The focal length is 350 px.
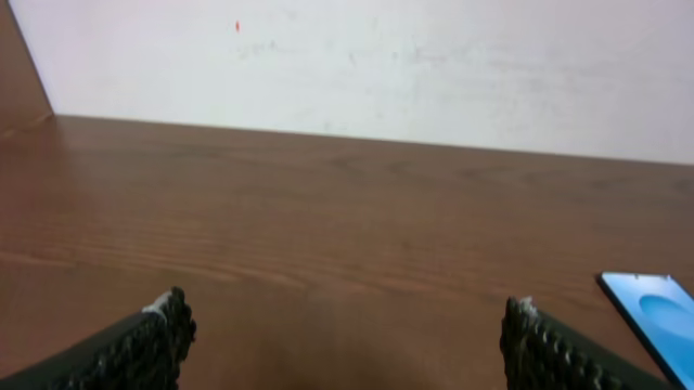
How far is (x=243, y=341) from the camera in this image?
0.270m

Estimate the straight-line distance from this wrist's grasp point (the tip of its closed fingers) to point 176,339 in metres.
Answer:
0.047

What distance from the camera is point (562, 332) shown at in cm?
7.8

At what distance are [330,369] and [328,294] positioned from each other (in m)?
0.072

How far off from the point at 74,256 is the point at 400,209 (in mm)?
347

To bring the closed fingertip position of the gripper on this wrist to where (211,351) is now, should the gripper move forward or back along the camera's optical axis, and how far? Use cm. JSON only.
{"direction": "forward", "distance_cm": 16.7}

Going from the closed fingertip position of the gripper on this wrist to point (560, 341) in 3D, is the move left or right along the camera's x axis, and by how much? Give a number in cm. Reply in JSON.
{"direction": "right", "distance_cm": 4.7}

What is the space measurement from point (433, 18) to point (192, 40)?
14.70 inches

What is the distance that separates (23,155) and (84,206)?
0.653 ft

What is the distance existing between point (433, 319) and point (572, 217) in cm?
26.9

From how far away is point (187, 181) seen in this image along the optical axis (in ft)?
1.531

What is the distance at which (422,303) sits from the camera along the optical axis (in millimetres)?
313

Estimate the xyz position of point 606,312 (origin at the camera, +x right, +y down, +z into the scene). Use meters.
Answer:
(0.232, 0.106, 0.316)

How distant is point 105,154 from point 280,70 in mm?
290

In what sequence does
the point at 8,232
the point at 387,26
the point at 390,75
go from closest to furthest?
1. the point at 8,232
2. the point at 387,26
3. the point at 390,75

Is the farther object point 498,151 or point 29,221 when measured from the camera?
point 498,151

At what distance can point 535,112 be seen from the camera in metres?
0.581

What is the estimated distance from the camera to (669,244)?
1.342ft

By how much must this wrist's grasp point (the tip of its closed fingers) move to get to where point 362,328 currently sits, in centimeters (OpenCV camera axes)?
(1.1, 7.5, 19.2)

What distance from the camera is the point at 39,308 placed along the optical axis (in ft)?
0.937

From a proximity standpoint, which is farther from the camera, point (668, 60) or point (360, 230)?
point (668, 60)

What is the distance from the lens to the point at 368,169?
1.716ft

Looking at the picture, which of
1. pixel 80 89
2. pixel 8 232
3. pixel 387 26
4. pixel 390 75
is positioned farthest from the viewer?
pixel 80 89

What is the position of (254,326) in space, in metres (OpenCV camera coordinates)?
(-0.077, 0.106, 0.283)

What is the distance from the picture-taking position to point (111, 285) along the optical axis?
31.0 cm

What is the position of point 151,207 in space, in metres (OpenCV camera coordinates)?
(-0.234, 0.014, 0.412)

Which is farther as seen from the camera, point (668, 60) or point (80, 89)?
point (80, 89)
